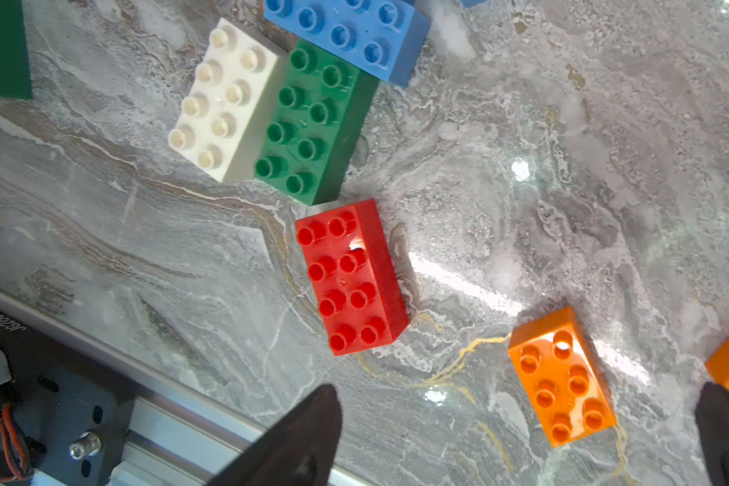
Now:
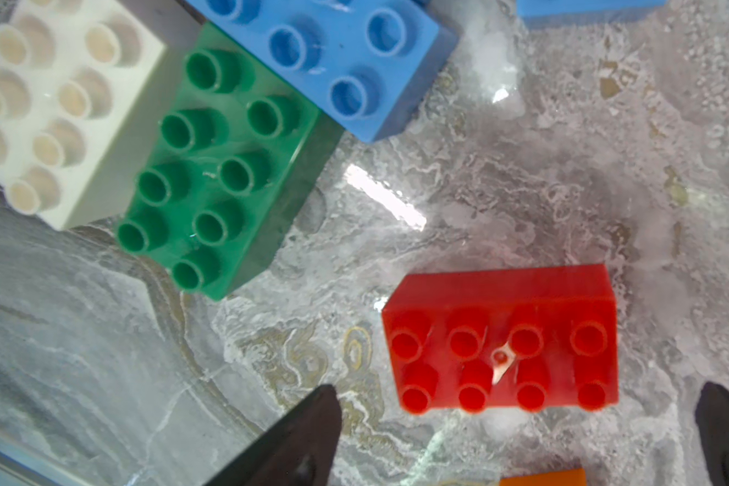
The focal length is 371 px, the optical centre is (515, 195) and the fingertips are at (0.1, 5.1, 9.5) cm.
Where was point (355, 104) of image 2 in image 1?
[377, 55]
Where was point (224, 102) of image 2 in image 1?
[309, 78]
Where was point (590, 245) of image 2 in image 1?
[533, 129]
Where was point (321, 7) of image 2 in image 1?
[354, 11]
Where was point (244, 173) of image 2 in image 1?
[322, 111]
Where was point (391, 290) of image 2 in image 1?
[415, 194]
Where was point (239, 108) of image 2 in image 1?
[317, 77]
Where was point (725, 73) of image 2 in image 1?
[584, 1]
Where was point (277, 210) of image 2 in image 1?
[340, 140]
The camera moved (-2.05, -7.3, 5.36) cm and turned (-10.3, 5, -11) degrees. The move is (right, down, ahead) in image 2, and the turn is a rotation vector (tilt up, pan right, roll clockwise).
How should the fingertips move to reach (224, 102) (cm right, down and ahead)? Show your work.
Same point in image 1: (309, 78)
Lens distortion: small
Corrected for the turn = (309, 78) rotated by (10.3, -5, 11) degrees = (280, -57)
Shift in y = -57 − 102 = -159 px
Pixels from centre = -57 − 195 = -252 px
Depth = (focal length × move down − pixels from centre × move ahead) / shift = (371 × (-7.3) − (-252) × 5.36) / (-159) = (-2708.3 − (-1350.72)) / (-159) = -1357.58 / (-159) = 8.5 cm
Right of the camera = (x − centre x) × depth / focal length = (224 − 515) × 8.5 / 371 = -6.7 cm
Down from the camera = (y − centre y) × depth / focal length = (102 − 195) × 8.5 / 371 = -2.1 cm
Offset = (right, down, depth) − fingertips = (-6.7, -2.1, 8.5) − (0.1, 5.1, 9.5) = (-6.8, -7.2, -1.0) cm
Would the fingertips close on that exact spot? no
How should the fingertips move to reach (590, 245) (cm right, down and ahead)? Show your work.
Same point in image 1: (533, 129)
Lens distortion: small
Corrected for the turn = (533, 129) rotated by (10.3, -5, 11) degrees = (520, 60)
Shift in y = 60 − 245 = -185 px
Pixels from centre = 60 − 195 = -135 px
Depth = (focal length × move down − pixels from centre × move ahead) / shift = (371 × (-7.3) − (-135) × 5.36) / (-185) = (-2708.3 − (-723.6)) / (-185) = -1984.7 / (-185) = 10.7 cm
Right of the camera = (x − centre x) × depth / focal length = (590 − 515) × 10.7 / 371 = 2.2 cm
Down from the camera = (y − centre y) × depth / focal length = (245 − 195) × 10.7 / 371 = 1.4 cm
Offset = (right, down, depth) − fingertips = (2.2, 1.4, 10.7) − (0.1, 5.1, 9.5) = (2.1, -3.7, 1.2) cm
Would the fingertips close on that exact spot? no
